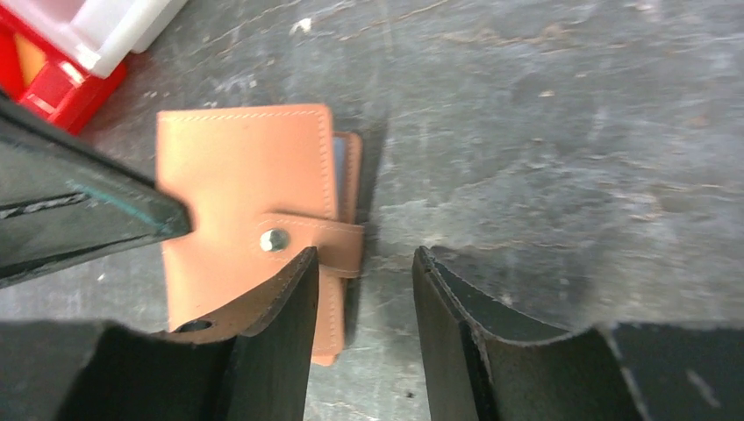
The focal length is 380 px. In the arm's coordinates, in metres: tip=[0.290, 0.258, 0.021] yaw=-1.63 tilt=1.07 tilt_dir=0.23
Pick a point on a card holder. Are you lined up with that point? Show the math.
Card holder: pixel (252, 161)
Where the gripper would land if lowered straight down: (381, 254)
Offset right in the picture ~ -0.034 m
Offset up in the picture ~ 0.035 m
Picture right, in the arm's axes = (cos(yaw), sin(yaw)) = (cos(-1.63), sin(-1.63)) = (-0.059, -0.998)
Picture up, in the arm's axes = (-sin(yaw), cos(yaw)) = (0.998, -0.059)
Move = offset right * picture right + offset up * picture up = -0.034 * (-0.059, -0.998) + 0.035 * (0.998, -0.059) = (0.037, 0.032) m
New position = tip + move = (0.290, 0.258) + (0.037, 0.032) = (0.327, 0.290) m
Distance to move = sqrt(0.037**2 + 0.032**2) = 0.049 m
Lined up (within 0.02 m)? 0.049 >= 0.02, so no
